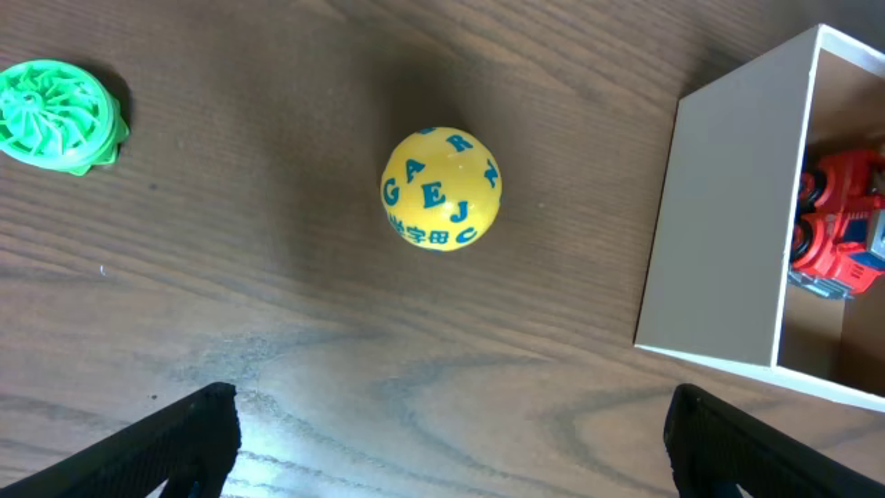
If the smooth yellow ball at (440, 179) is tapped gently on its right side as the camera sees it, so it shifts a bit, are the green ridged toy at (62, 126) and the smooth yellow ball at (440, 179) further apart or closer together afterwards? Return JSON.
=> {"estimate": "closer together"}
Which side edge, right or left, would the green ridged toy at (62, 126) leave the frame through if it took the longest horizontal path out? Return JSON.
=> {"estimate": "right"}
